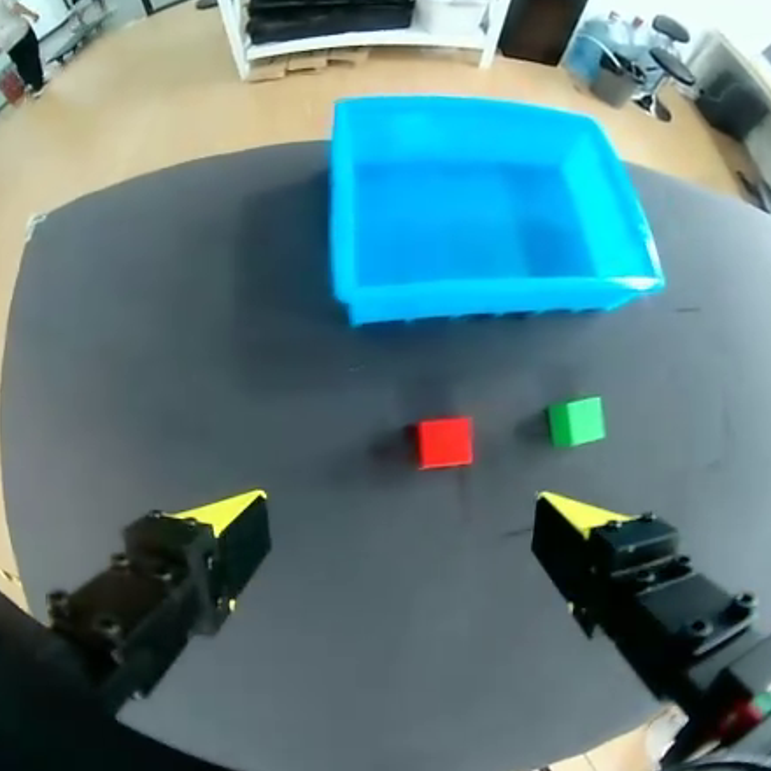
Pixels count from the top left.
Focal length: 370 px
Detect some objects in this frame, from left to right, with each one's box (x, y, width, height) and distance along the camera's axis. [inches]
cardboard box: [247, 58, 40, 24], 45.6 in
cardboard box: [286, 51, 42, 21], 45.8 in
blue plastic bin: [331, 96, 333, 228], 11.1 in
red cube: [417, 417, 56, 53], 8.8 in
green cube: [548, 396, 58, 51], 9.1 in

